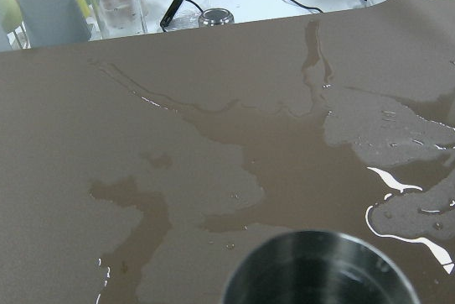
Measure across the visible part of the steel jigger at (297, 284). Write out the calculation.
Physical span ≈ 4.4 cm
Opposite edges: (227, 284), (411, 284)
Span in the image = 411 - 227 = 184 px
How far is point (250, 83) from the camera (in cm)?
37.1
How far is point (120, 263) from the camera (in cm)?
23.3
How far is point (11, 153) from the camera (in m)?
0.311
